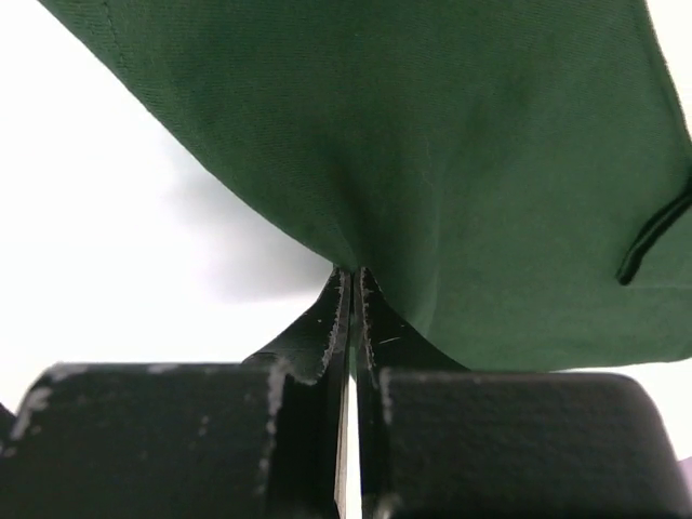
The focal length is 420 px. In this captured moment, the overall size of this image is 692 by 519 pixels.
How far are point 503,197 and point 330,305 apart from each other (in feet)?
0.341

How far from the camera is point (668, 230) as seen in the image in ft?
0.670

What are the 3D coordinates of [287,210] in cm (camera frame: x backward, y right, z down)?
(-14.9, -2.3, -1.8)

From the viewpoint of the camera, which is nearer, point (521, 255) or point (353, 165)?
point (353, 165)

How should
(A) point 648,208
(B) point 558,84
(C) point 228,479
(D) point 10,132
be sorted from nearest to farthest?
(C) point 228,479 → (D) point 10,132 → (B) point 558,84 → (A) point 648,208

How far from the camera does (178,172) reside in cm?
13.3

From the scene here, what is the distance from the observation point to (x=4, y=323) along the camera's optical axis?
0.462ft

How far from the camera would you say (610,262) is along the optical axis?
0.216m

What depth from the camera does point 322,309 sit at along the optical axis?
109 mm

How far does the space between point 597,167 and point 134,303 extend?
0.641 ft

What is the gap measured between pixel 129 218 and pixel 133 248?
0.41 inches

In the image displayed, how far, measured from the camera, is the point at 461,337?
0.757ft

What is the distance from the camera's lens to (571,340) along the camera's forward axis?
24.7 centimetres

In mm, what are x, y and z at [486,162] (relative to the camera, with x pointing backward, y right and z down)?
(-167, 53, -40)

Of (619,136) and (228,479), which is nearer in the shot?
(228,479)

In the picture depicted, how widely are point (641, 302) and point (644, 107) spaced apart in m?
0.119

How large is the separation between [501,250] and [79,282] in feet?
0.556

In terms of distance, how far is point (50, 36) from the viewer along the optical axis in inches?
4.30

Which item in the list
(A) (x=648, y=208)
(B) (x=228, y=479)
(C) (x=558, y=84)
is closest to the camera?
(B) (x=228, y=479)

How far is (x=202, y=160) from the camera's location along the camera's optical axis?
134 millimetres

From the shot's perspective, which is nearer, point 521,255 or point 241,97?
point 241,97

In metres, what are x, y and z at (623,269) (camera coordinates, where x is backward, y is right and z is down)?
(-0.219, 0.143, 0.004)

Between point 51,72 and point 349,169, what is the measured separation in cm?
9.1
